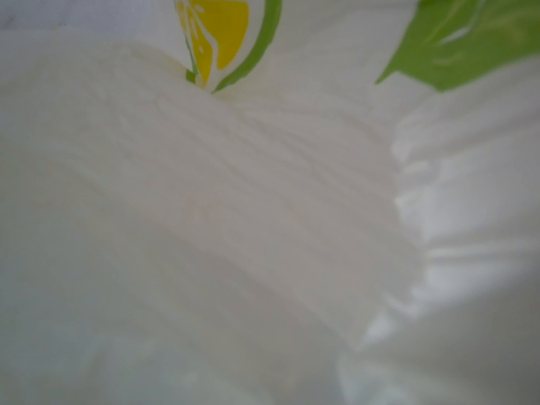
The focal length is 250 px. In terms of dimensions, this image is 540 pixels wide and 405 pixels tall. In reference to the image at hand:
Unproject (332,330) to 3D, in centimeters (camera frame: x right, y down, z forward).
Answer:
(3.7, 7.1, 15.3)

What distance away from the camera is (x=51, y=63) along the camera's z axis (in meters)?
0.242

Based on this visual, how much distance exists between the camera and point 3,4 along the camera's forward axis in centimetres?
23.8

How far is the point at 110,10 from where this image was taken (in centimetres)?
31.5

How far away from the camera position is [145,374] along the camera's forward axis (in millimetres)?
167

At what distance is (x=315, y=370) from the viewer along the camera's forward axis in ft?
0.456

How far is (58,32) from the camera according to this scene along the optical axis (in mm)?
261

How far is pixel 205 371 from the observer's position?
129 millimetres

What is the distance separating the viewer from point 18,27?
0.238 m

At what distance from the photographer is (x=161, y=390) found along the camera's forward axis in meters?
0.064

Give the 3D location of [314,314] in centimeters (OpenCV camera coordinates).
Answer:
(2.6, 6.4, 15.6)

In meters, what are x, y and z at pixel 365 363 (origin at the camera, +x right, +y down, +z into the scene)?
(0.051, 0.082, 0.142)
